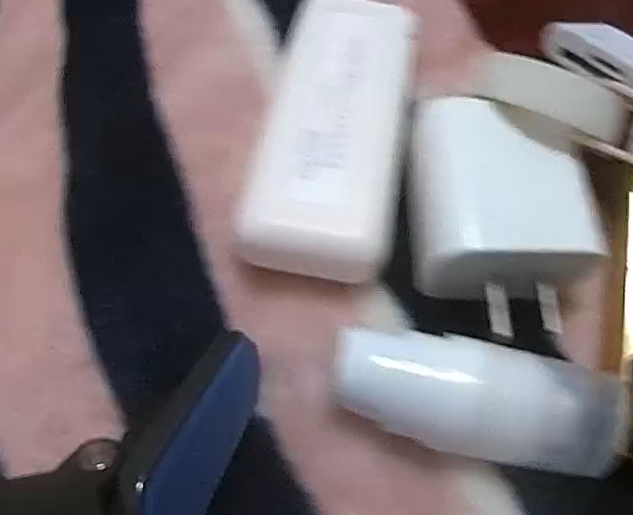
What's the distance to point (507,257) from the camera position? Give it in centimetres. around 11.7 cm
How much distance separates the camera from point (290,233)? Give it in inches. around 5.0 in
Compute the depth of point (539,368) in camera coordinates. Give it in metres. around 0.108 m
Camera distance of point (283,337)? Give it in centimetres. around 13.0 cm
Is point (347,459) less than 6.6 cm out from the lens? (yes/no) no
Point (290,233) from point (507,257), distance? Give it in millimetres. around 48 mm
